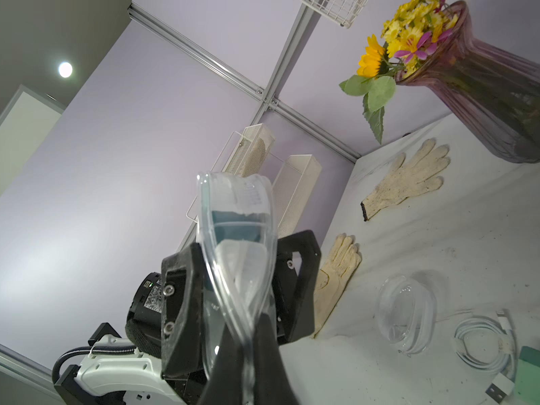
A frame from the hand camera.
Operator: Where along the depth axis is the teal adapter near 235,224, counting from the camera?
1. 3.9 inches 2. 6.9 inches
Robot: 1. 3.9 inches
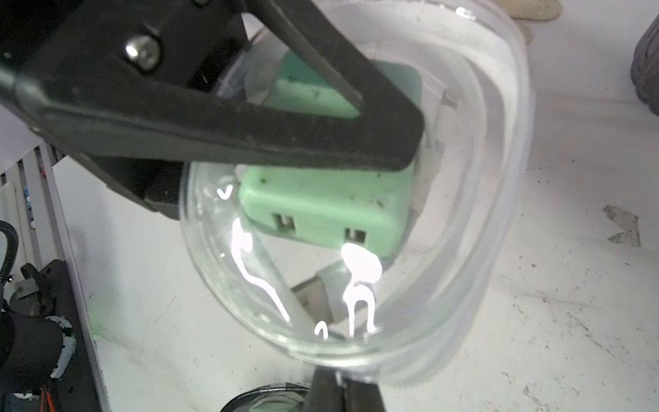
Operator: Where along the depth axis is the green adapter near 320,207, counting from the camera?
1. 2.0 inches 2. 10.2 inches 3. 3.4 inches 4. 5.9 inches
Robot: 3. 3.4 inches
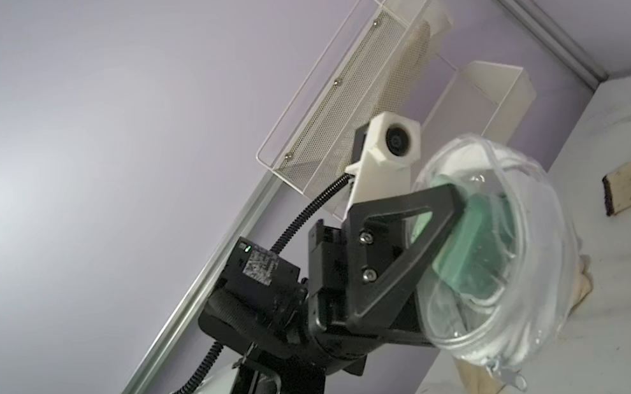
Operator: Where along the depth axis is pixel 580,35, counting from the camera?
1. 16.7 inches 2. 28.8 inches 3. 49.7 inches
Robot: 2. 28.8 inches
